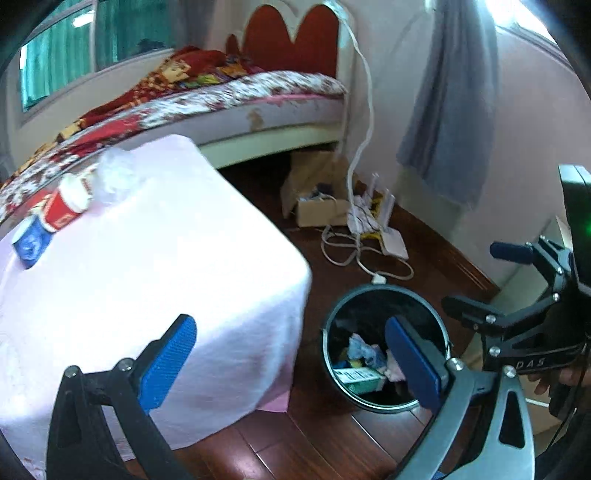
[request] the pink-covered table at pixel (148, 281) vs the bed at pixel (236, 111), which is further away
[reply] the bed
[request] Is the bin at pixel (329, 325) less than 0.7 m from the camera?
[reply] yes
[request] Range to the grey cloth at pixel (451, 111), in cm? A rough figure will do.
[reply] 40 cm
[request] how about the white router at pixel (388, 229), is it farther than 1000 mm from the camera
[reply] no
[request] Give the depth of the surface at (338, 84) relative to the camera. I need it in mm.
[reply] 720 mm
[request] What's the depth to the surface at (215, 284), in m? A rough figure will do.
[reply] 0.16 m
